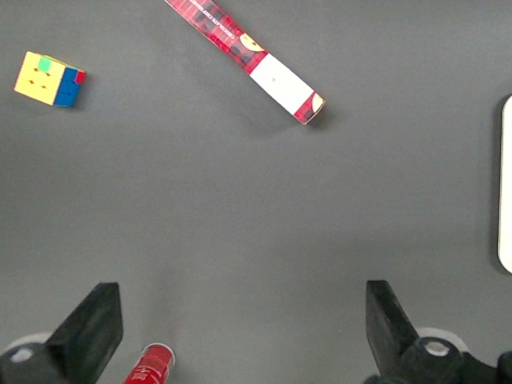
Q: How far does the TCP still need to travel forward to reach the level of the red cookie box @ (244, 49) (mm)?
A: 377 millimetres
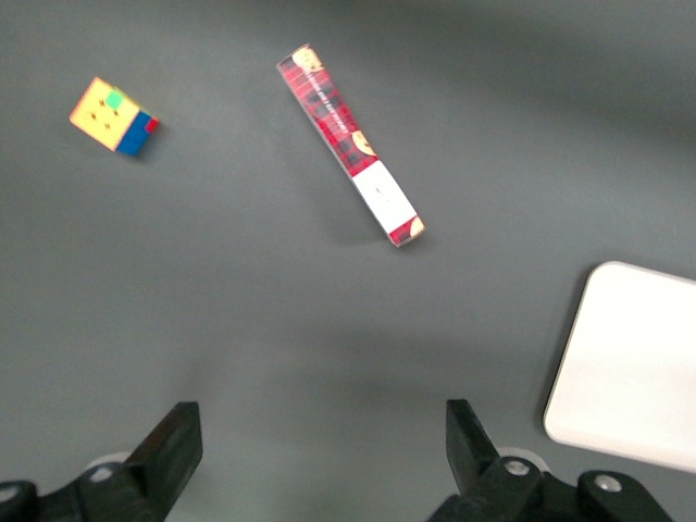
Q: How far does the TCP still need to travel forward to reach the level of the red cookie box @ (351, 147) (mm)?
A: 336 millimetres
